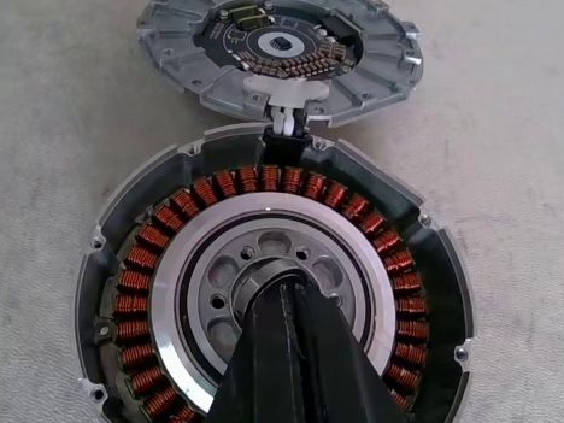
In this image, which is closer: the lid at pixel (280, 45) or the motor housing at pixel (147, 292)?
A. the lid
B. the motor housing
B
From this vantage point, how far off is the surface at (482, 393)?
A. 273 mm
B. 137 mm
B
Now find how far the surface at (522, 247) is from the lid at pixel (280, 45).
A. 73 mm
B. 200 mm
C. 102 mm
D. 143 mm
C
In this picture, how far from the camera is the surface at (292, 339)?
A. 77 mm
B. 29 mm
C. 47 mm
A
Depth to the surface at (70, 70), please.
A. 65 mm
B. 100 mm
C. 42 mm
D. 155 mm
D
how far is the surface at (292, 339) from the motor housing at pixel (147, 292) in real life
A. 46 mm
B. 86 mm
A
